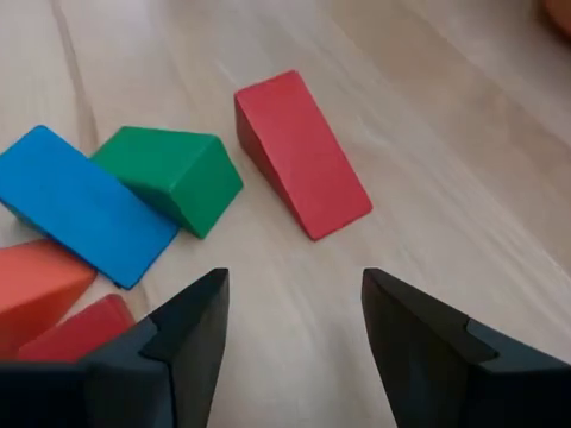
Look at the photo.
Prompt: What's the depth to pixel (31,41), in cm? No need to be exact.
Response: Approx. 20 centimeters

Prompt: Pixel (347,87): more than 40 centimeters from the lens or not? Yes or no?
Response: No

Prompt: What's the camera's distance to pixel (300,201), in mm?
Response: Approx. 146 millimeters

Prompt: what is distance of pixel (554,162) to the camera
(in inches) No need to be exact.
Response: Approx. 7 inches

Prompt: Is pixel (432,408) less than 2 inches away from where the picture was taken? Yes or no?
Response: No

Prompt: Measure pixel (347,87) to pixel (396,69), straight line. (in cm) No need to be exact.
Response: Approx. 3 centimeters

